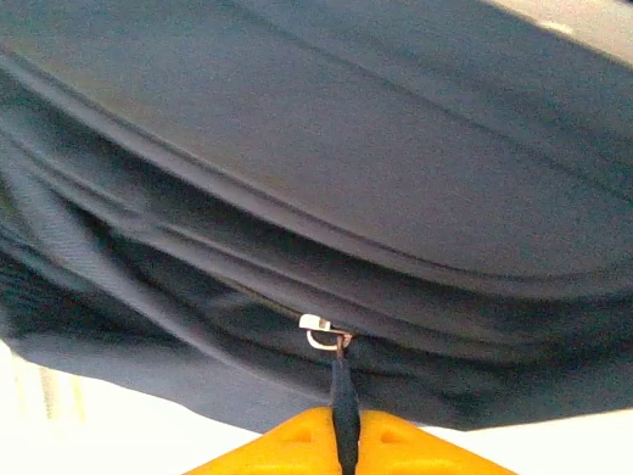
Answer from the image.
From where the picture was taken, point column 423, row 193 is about 13 centimetres away.
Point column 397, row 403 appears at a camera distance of 14 centimetres.
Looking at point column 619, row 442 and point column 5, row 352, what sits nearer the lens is point column 619, row 442.
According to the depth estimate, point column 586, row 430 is 15 centimetres from the camera.
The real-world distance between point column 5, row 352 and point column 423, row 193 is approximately 17 centimetres.
